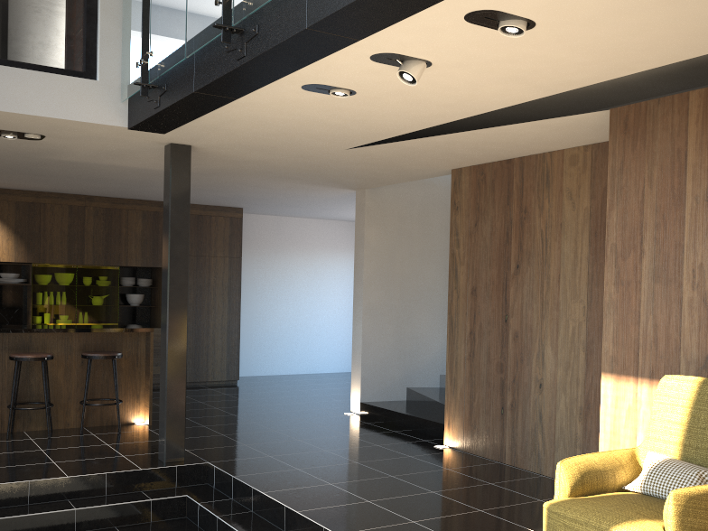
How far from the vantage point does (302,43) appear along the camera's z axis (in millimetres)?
3888

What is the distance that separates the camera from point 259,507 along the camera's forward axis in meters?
5.87

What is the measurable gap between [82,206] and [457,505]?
25.0 ft

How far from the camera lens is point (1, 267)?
11447 millimetres

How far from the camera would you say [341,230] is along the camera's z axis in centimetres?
1428

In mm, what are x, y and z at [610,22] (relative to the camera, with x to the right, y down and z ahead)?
(1105, -1046, 3445)

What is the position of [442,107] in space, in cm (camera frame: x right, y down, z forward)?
(57, -101, 518)

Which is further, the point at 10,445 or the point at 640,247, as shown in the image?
the point at 10,445

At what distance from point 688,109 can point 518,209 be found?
8.15ft

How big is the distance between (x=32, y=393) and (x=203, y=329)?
404cm

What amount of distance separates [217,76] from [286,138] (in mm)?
1864

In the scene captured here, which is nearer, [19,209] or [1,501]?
[1,501]

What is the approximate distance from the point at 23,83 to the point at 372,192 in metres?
4.54

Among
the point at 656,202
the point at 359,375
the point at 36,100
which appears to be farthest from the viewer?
the point at 359,375

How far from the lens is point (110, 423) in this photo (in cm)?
853

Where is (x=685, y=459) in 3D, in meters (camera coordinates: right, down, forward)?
(1.71, 1.00, 4.01)

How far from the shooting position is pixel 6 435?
7.67 m

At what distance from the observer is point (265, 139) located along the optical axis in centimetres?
654

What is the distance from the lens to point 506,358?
22.9 feet

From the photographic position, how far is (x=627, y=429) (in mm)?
4782

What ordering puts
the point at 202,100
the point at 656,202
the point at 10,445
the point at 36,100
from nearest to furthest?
the point at 656,202, the point at 202,100, the point at 36,100, the point at 10,445

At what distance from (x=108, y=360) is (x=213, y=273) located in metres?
3.76

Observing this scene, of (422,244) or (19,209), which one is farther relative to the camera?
(19,209)
